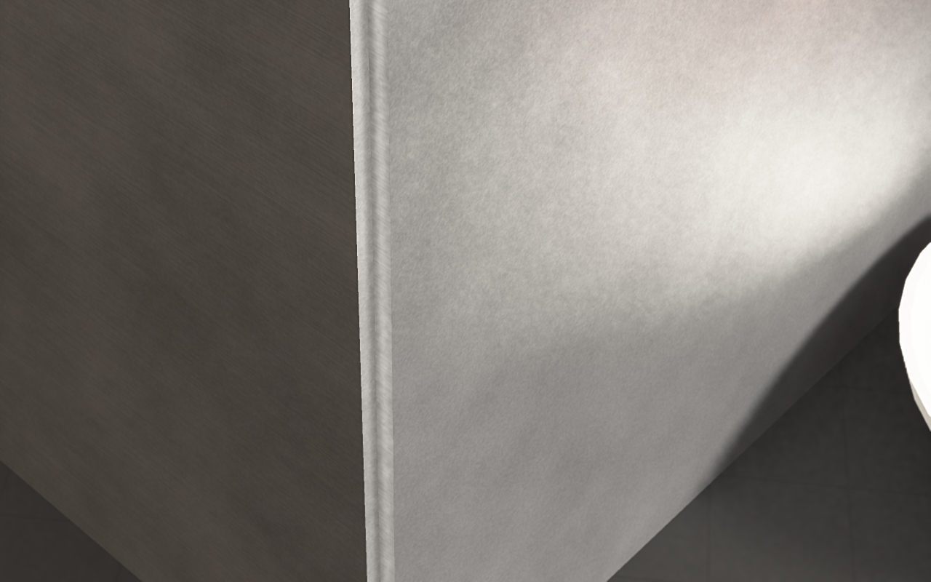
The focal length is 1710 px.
Q1. Now determine: point column 582, row 361 or point column 767, row 398, which is farther from the camera?
A1. Point column 767, row 398

Q2. Now determine: point column 541, row 363 or point column 770, row 322, which is farther from the camera?
A2. Point column 770, row 322

Q3. Give the 3D distance separating point column 276, row 436 and point column 541, row 363.
A3. 5.3 centimeters

Q4. Depth estimate for point column 50, row 28, please.
A4. 30.0 centimeters

Q5. Work out how far point column 50, row 28 is from point column 770, row 322.
A5. 19.5 centimeters

Q6. Depth of point column 322, row 330 from the viewer?
A6. 28.9 centimeters

